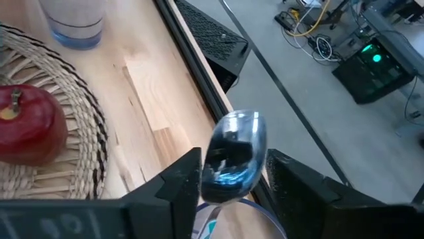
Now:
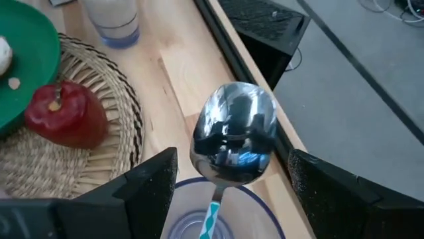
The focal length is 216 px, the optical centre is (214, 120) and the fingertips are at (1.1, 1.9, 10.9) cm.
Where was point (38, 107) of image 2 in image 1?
out of view
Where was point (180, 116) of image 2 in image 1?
[148, 130]
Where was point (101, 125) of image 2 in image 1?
[63, 137]
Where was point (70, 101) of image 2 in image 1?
[32, 109]
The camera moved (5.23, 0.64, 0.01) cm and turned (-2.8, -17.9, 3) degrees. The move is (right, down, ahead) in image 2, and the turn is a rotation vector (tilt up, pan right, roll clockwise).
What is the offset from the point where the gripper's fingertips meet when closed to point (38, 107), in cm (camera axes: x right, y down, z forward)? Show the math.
Same point in image 1: out of view, so can't triangulate
Depth by eye ≈ 20.1 cm
Right of the camera ≈ -16.6 cm
Down from the camera ≈ -1.2 cm
From the fingertips = (right, down, depth) − fingertips = (-16.6, -1.2, 20.1) − (1.1, 1.9, 10.9) = (-17.7, -3.1, 9.2) cm
Between the fingers? no
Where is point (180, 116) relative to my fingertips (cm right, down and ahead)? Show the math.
Same point in image 1: (148, 130)
Lens distortion: small
Corrected for the turn = (148, 130) rotated by (2.8, 17.9, -3) degrees = (218, 121)
Shift in x = 218 − 180 = 38 px
Pixels from centre = 218 − 214 = 4 px
Depth = (focal length × move right − pixels from centre × move ahead) / shift = (216 × 5.23 − 4 × 0.01) / 38 = (1129.68 − 0.04) / 38 = 1129.64 / 38 = 29.7 cm
Right of the camera = (x − centre x) × depth / focal length = (180 − 214) × 29.7 / 216 = -4.7 cm
Down from the camera = (y − centre y) × depth / focal length = (116 − 120) × 29.7 / 216 = -0.5 cm
From the fingertips = (right, down, depth) − fingertips = (-4.7, -0.5, 29.7) − (1.1, 1.9, 10.9) = (-5.8, -2.4, 18.8) cm
Between the fingers? no
